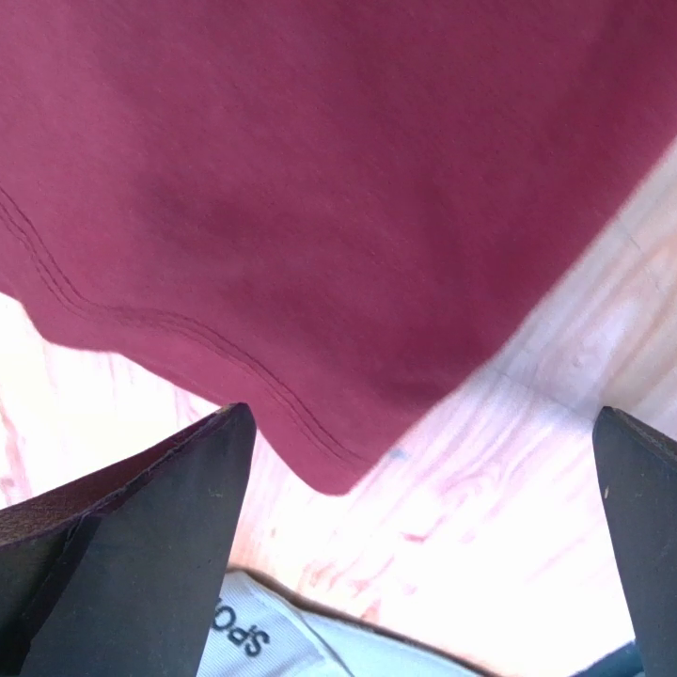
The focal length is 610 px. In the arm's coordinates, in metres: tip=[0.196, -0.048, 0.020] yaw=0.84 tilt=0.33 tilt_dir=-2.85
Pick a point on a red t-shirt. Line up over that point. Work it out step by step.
Red t-shirt: at (278, 194)
Going straight down, the gripper lands at: (436, 391)
Offset right in the picture: about -0.037 m
Offset up in the picture: about 0.050 m
Picture right, in the arm's axes = (cos(yaw), sin(yaw)) = (cos(0.84), sin(0.84)) = (0.667, 0.745)
Picture up, in the arm's axes = (-sin(yaw), cos(yaw)) = (-0.745, 0.667)
Move = offset right * picture right + offset up * picture up = -0.037 * (0.667, 0.745) + 0.050 * (-0.745, 0.667) = (-0.062, 0.006) m
New position = tip + move = (0.196, -0.048) + (-0.062, 0.006) = (0.134, -0.042) m
Length of the move = sqrt((-0.062)^2 + 0.006^2) = 0.062 m
Lined up before moving (within 0.02 m)? 0.062 >= 0.02, so no
